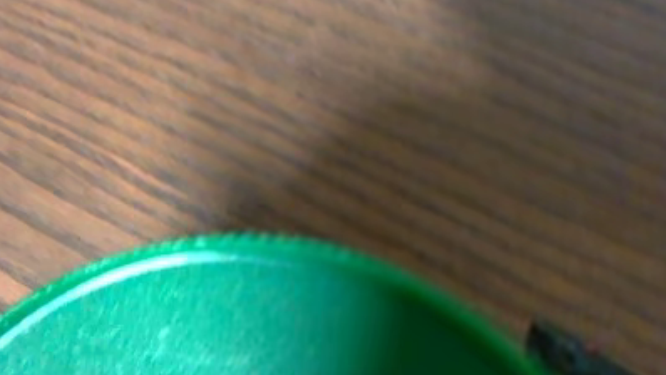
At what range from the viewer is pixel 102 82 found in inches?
5.25

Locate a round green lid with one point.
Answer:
[246,370]

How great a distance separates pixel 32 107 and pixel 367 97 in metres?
0.084

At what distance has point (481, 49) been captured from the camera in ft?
0.443

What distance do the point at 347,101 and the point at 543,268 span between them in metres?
0.059

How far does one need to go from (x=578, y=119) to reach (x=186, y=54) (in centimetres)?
9.6

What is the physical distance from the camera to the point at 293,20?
13.6 cm

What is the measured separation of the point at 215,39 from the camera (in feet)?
0.445

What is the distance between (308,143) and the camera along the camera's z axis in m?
0.131

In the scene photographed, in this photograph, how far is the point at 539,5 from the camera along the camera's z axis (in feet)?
0.449

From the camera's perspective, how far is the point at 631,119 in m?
0.132

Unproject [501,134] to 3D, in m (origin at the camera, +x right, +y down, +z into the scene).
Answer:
(0.039, -0.013, 0.132)

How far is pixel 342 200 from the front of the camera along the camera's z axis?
0.129m

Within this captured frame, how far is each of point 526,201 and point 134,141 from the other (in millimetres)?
94

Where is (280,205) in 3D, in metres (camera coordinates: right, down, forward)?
(-0.013, 0.004, 0.129)
